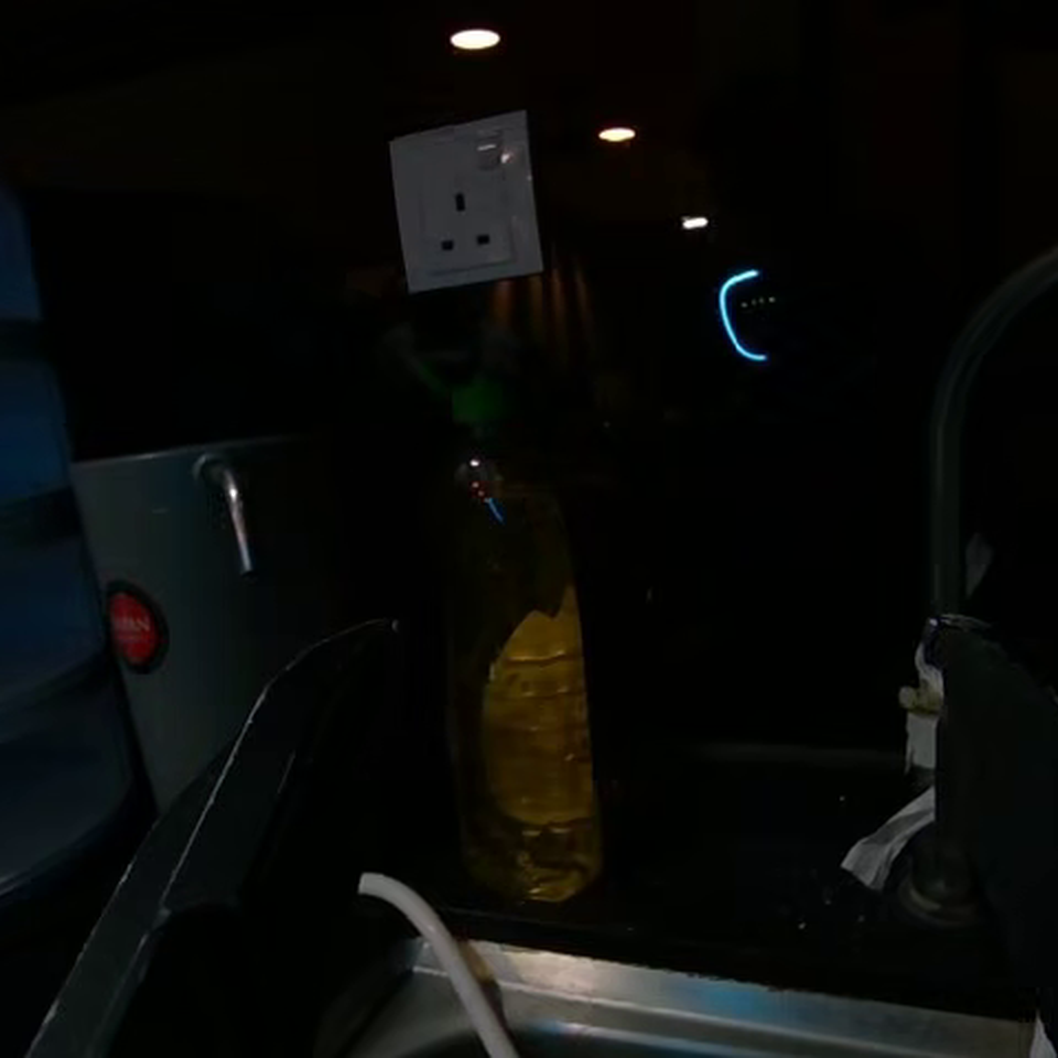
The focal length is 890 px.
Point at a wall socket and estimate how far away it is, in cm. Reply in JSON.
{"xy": [466, 199], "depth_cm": 47.0}
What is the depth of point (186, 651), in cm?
41.8
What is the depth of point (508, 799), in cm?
45.8
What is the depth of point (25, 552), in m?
0.500
